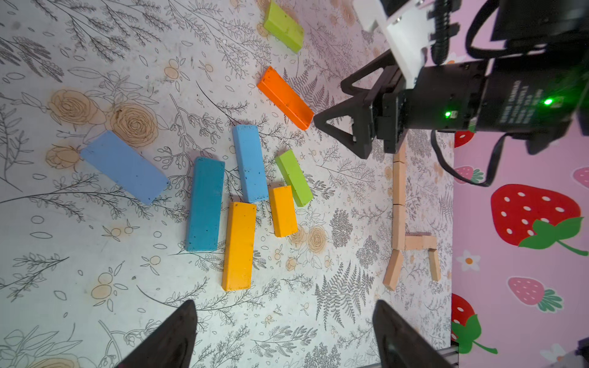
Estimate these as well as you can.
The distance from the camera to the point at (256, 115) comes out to 10.5 in.
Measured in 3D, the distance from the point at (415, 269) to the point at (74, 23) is 25.9 in.
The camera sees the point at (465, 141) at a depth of 28.6 in.
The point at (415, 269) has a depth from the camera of 19.3 in.
